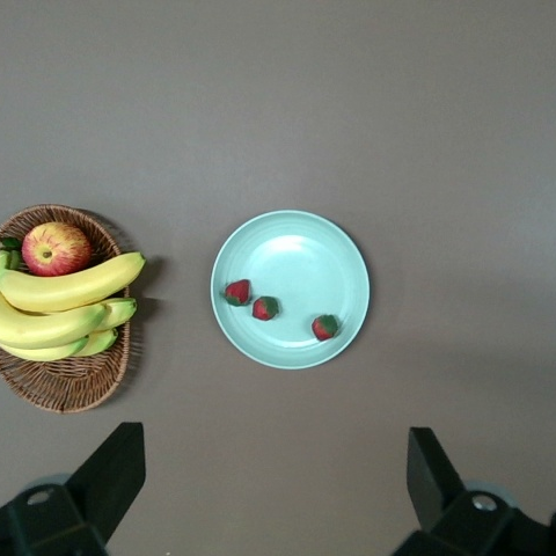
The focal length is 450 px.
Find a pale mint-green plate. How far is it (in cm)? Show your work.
Pixel: (297, 260)
Edges: (211, 290), (368, 290)
Size in pixels = 368 - 211 = 157 px
Actual size ≈ 19.9 cm
Depth = focal length * actual size / size in pixels = 450 * 19.9 / 157 = 57.0 cm
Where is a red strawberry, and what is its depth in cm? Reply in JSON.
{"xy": [326, 327], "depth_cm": 55.4}
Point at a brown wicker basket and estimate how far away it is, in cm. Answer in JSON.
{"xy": [71, 385], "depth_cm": 62.9}
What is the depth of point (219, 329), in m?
0.606
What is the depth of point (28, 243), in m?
0.544
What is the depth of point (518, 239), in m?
0.544
